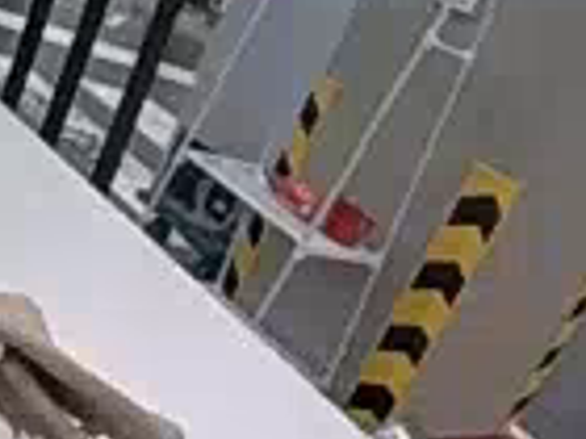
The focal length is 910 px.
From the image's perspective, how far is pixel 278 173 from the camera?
277.3 cm

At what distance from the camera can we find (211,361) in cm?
46.6

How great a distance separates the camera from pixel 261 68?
114.43 inches

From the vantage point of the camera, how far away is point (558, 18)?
2.202 metres

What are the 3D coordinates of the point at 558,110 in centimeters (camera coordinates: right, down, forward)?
(64.1, -25.8, 226.4)

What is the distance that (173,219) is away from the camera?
10.097 ft

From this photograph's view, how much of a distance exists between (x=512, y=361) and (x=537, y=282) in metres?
0.296

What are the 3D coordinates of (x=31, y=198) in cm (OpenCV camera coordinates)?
(-16.9, -1.3, 58.4)

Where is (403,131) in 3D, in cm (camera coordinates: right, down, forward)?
(29.2, -22.8, 247.0)

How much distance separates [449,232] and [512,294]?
14.46 inches

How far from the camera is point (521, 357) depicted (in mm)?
2784

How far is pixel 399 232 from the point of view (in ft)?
7.855

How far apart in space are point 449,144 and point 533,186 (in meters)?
0.237

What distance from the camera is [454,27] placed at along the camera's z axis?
2.409 metres

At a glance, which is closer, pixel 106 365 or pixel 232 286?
pixel 106 365

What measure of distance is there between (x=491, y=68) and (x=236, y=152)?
92.7cm

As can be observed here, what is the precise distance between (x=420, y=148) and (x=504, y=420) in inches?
40.94

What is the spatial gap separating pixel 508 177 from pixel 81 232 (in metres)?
1.827

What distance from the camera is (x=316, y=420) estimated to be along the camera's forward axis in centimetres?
45.3
